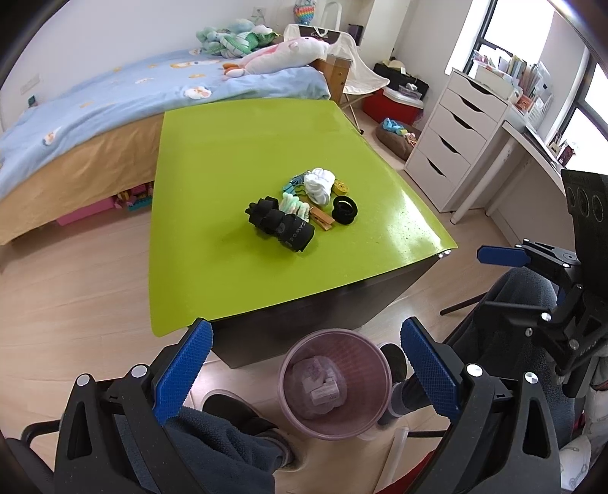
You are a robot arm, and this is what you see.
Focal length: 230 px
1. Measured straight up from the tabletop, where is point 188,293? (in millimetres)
0 millimetres
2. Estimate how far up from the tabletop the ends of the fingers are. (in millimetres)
102 millimetres
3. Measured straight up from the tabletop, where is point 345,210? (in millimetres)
15 millimetres
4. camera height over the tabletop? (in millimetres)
228 millimetres
